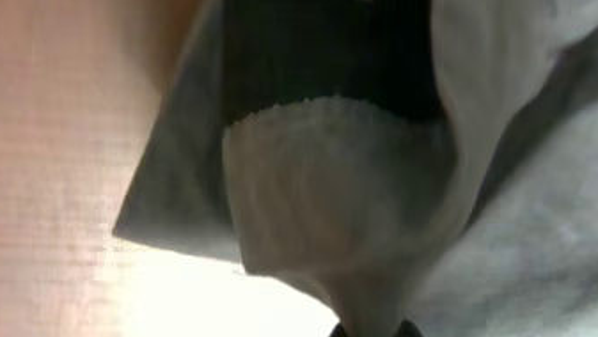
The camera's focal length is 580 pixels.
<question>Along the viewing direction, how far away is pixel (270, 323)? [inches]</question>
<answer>6.5 in</answer>
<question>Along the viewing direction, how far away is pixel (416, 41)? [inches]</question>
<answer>4.9 in</answer>
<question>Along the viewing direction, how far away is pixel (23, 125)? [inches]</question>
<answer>5.8 in</answer>
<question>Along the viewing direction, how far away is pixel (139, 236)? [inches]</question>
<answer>6.0 in</answer>
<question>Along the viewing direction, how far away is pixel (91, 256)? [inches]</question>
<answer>6.2 in</answer>
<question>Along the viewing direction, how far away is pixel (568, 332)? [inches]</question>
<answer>6.5 in</answer>
